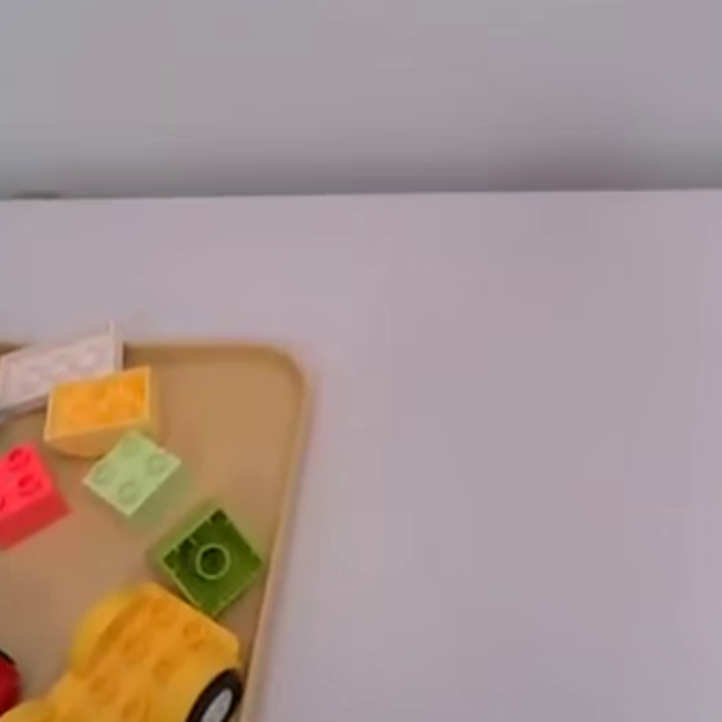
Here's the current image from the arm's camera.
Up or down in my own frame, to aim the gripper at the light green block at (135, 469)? down
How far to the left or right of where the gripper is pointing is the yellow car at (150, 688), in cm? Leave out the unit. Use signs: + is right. -7.7
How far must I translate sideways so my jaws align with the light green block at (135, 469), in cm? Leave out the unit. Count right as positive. -10.2
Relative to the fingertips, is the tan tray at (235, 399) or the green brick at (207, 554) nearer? green brick
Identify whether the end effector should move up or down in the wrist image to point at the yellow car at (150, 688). down
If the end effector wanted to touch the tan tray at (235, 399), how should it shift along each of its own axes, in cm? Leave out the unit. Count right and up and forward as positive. -6.6, -14.7, 27.1
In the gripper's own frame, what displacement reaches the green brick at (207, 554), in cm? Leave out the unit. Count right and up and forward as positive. -6.6, -16.6, 18.5
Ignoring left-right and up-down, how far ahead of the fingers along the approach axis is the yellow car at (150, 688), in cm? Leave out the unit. 13.0
